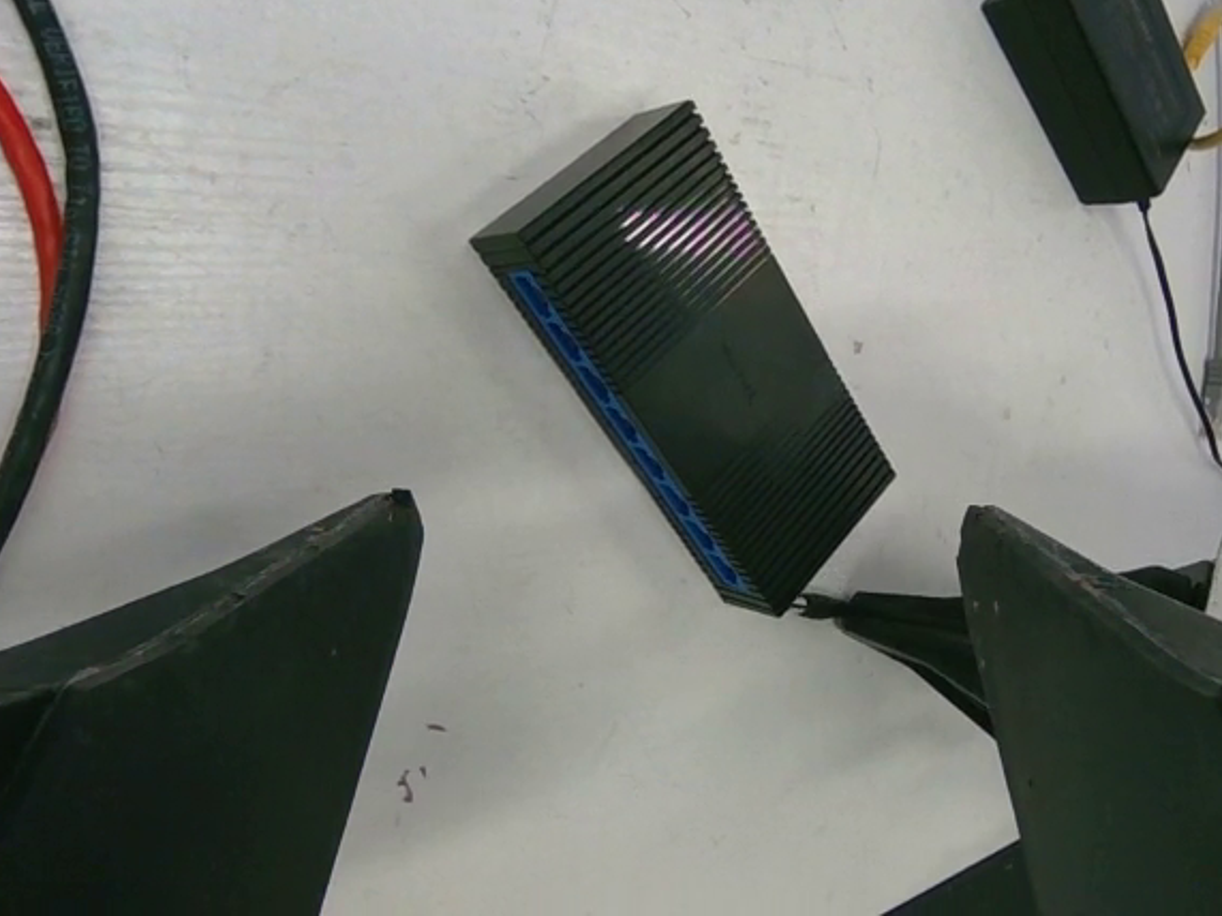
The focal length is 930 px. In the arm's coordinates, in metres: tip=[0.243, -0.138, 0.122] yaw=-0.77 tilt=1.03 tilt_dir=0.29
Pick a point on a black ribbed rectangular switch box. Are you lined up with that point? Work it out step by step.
Black ribbed rectangular switch box: pixel (630, 262)
Going straight down, the gripper lands at: (423, 462)
Error right in the picture ~ 0.045 m
Error up in the picture ~ 0.053 m
Picture right, in the arm's axes = (cos(yaw), sin(yaw)) = (cos(-0.77), sin(-0.77)) = (0.718, -0.696)
Picture up, in the arm's axes = (-sin(yaw), cos(yaw)) = (0.696, 0.718)
Move = error right * picture right + error up * picture up = 0.045 * (0.718, -0.696) + 0.053 * (0.696, 0.718) = (0.069, 0.007) m
Target = tip + move = (0.243, -0.138) + (0.069, 0.007) = (0.312, -0.131) m
Length of the move = sqrt(0.069**2 + 0.007**2) = 0.069 m
Lined up (within 0.02 m)? 0.069 >= 0.02, so no
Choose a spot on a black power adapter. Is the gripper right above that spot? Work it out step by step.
Black power adapter: pixel (1077, 16)
Going straight down, the gripper lands at: (423, 462)
Error right in the picture ~ 0.232 m
Error up in the picture ~ 0.158 m
Picture right, in the arm's axes = (cos(yaw), sin(yaw)) = (cos(-0.77), sin(-0.77)) = (0.718, -0.696)
Picture up, in the arm's axes = (-sin(yaw), cos(yaw)) = (0.696, 0.718)
Move = error right * picture right + error up * picture up = 0.232 * (0.718, -0.696) + 0.158 * (0.696, 0.718) = (0.277, -0.048) m
Target = tip + move = (0.243, -0.138) + (0.277, -0.048) = (0.520, -0.186) m
Length of the move = sqrt(0.277**2 + (-0.048)**2) = 0.281 m
Lined up (within 0.02 m)? 0.281 >= 0.02, so no
